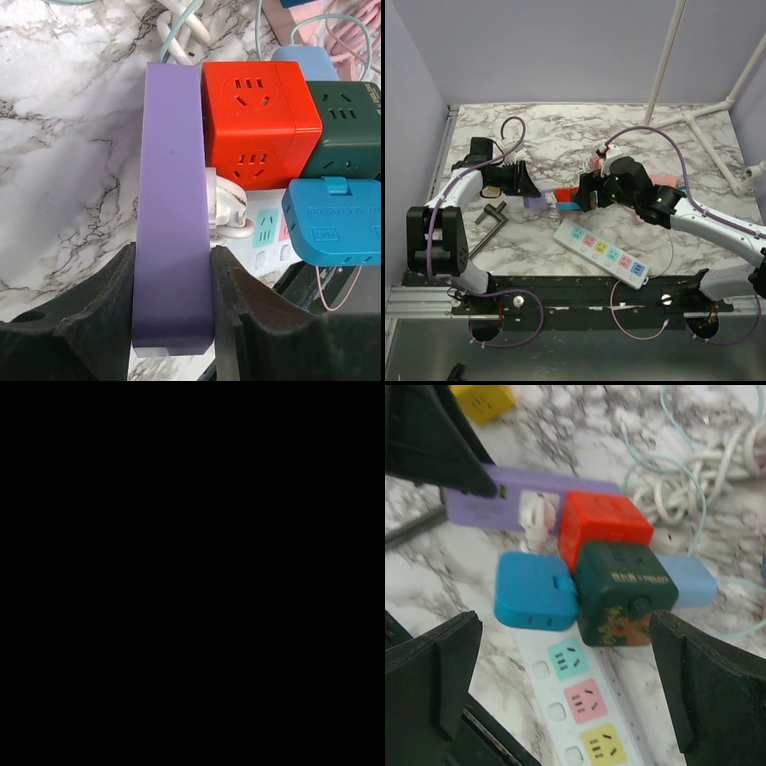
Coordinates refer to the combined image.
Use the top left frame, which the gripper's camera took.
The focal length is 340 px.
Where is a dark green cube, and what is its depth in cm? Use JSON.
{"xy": [351, 125], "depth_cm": 19.3}
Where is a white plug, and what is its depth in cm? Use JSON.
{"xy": [227, 201], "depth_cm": 17.5}
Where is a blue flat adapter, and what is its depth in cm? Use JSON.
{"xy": [343, 220], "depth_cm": 19.2}
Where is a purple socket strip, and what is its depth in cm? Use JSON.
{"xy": [172, 216], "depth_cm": 14.4}
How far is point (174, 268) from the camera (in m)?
0.132
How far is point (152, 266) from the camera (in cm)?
13.2
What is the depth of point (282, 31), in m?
0.313
